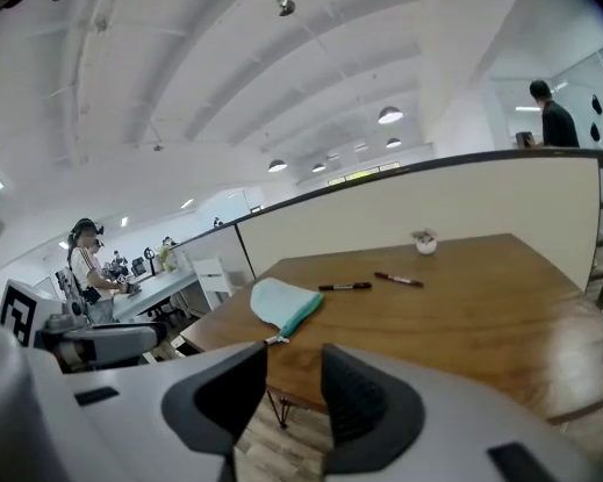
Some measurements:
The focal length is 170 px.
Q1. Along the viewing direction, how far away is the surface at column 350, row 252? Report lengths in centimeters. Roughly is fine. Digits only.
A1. 71

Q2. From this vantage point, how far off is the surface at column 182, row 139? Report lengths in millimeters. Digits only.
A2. 3399

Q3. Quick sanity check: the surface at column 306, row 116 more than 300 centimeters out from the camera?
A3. yes

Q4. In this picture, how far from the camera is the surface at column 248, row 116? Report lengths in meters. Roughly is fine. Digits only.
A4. 3.69

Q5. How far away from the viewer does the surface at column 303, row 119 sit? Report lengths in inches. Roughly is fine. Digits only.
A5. 170

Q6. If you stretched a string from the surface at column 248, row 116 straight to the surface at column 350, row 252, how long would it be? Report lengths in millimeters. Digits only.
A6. 4537

